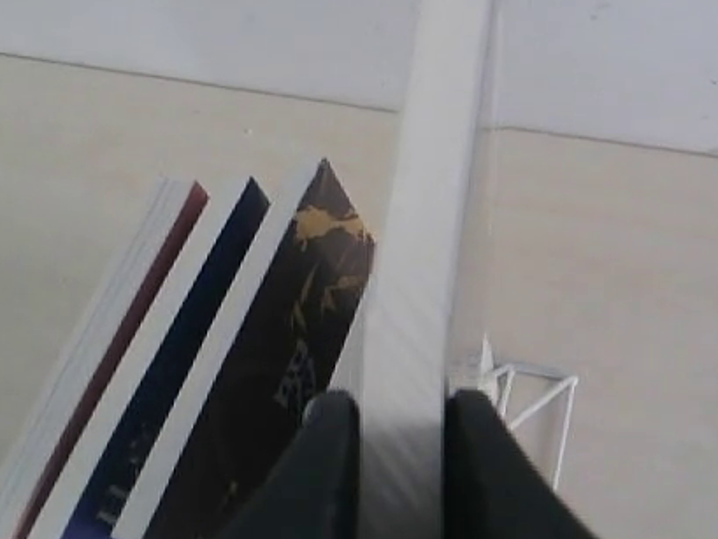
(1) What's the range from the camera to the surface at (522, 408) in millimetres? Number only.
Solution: 467
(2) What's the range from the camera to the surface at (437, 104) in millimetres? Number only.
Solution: 114
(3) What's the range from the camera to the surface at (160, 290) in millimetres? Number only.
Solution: 312
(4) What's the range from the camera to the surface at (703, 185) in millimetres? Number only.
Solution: 502
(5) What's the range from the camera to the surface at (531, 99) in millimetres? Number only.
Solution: 522
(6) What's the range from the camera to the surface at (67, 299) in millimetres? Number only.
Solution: 583
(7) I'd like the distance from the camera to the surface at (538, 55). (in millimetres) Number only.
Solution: 482
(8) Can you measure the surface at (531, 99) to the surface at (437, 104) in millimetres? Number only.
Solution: 428
